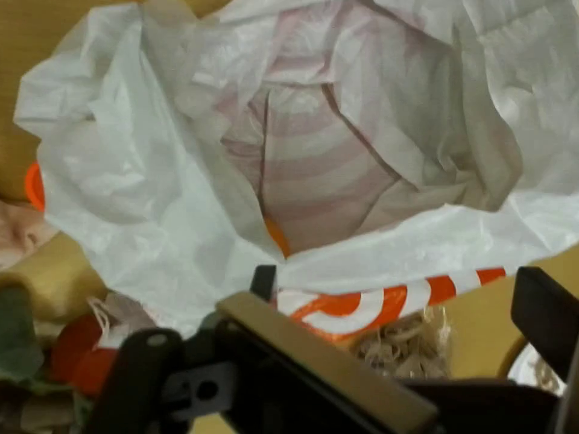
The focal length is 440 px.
is point (383, 32) behind point (484, 358) depth-wise
Write 1 for yes and 0 for no.

0

Guess how far point (28, 349) is from the lens.

372 mm

the camera and point (546, 264) less than 240 mm apart? Write 1 for yes and 0 for no.

0

how far is point (77, 253) from point (239, 128) in real life

177 mm

